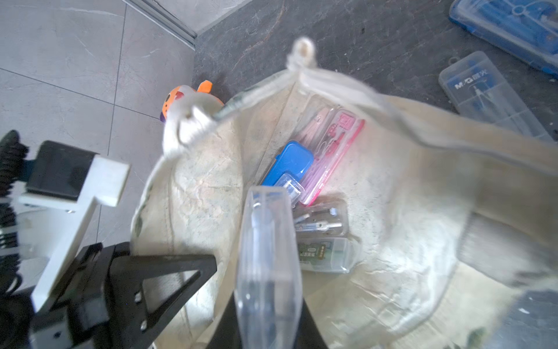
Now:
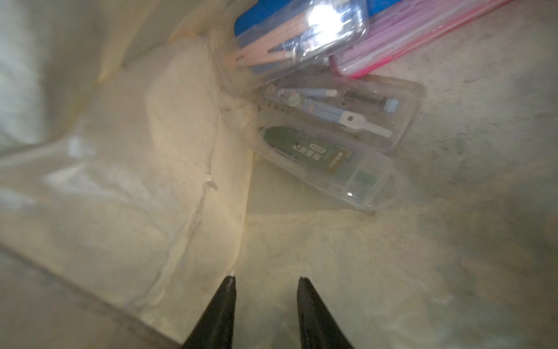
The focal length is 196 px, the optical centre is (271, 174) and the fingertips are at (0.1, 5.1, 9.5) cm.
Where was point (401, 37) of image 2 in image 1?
[319, 180]
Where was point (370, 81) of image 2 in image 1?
[319, 202]
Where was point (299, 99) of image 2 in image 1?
[294, 226]
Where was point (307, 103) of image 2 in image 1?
[298, 226]
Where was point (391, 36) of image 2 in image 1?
[315, 181]
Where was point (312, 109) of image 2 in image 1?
[301, 228]
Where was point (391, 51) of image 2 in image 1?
[318, 187]
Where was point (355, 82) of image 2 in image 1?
[313, 206]
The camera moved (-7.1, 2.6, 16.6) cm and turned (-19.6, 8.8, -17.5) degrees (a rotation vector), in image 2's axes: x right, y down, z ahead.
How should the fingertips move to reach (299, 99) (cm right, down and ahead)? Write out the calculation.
Match in image 1: (294, 226)
Lens distortion: small, but non-square pixels can throw off triangulation
Depth ≈ 18.8 cm
Right of the camera ≈ 2.7 cm
Down from the camera ≈ -6.7 cm
Offset = (right, down, depth) - fingertips = (2.7, -6.7, 18.8) - (0.1, 5.1, 9.5) = (2.6, -11.8, 9.3) cm
Between the fingers? no
